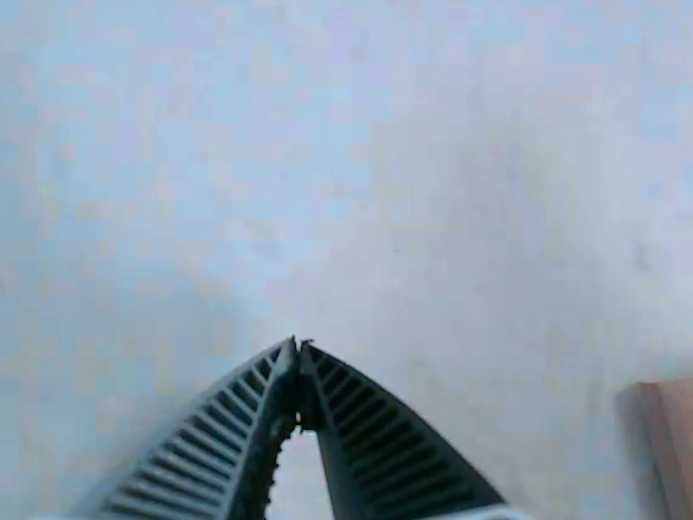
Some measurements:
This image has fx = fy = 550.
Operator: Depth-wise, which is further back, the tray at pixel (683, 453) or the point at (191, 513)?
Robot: I'd go with the tray at pixel (683, 453).
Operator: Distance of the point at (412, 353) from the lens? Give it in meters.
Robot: Roughly 0.157 m.
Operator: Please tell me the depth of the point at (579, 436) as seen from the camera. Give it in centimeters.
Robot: Around 15.7 cm.
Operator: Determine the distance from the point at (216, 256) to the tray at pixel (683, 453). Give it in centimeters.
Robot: Roughly 13.9 cm in a straight line.
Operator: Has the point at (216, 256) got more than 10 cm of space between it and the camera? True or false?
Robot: true
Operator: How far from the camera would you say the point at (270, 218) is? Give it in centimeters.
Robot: Looks like 16.0 cm.
